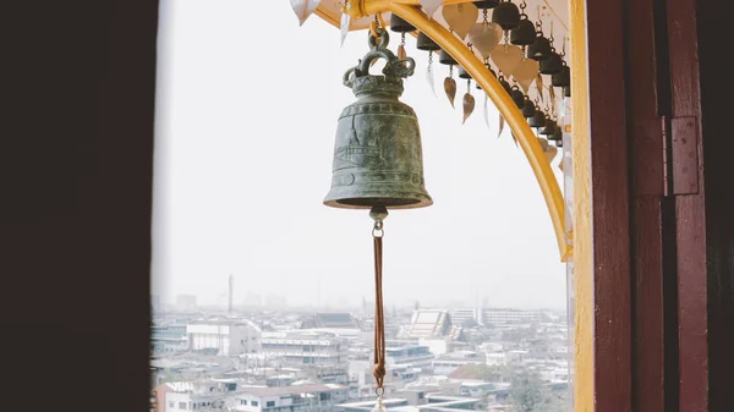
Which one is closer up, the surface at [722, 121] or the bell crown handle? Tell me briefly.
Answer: The nearer one is the surface at [722, 121].
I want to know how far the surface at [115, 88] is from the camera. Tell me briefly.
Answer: The camera is 1.08 metres from the surface at [115, 88].
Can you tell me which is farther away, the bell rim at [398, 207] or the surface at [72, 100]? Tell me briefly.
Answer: That's the bell rim at [398, 207].
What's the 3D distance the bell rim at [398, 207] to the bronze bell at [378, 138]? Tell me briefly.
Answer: approx 0.14 metres
